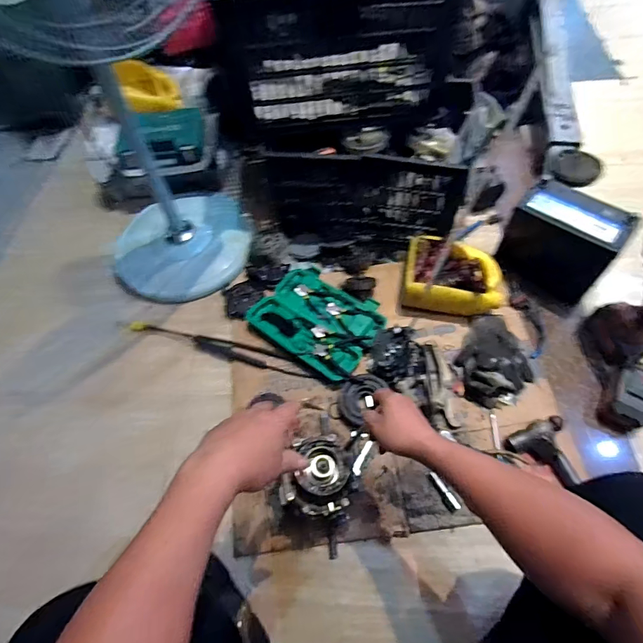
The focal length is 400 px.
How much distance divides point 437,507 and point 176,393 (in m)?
0.613

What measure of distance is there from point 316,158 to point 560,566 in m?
0.849

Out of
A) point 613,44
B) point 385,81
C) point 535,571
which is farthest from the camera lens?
point 613,44

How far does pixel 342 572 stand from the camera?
0.737 metres

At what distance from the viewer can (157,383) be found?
36.96 inches

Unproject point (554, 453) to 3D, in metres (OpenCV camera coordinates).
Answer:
(0.450, 0.255, 0.782)

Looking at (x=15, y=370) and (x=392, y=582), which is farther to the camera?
(x=15, y=370)

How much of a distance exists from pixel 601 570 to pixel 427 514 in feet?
1.533

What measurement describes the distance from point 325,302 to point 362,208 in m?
0.257

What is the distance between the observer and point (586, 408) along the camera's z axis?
85.9cm

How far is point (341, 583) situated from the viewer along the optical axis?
729mm

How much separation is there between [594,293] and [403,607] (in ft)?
2.640

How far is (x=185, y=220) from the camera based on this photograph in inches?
45.41

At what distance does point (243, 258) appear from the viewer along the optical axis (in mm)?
1127

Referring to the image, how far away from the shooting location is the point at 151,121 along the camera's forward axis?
1.184 meters

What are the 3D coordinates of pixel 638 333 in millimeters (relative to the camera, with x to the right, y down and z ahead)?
(657, 24, 838)

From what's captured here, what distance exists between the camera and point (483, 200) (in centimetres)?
114.9

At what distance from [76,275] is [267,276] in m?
0.584

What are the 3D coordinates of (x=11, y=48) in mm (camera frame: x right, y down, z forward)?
(-415, -366, 541)

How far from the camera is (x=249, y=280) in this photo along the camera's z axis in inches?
42.66

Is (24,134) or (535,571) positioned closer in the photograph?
(535,571)

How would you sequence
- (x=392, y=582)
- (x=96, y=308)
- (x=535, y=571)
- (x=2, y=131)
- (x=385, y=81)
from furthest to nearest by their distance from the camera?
(x=2, y=131) > (x=96, y=308) > (x=385, y=81) > (x=392, y=582) > (x=535, y=571)

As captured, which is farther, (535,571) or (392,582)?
(392,582)
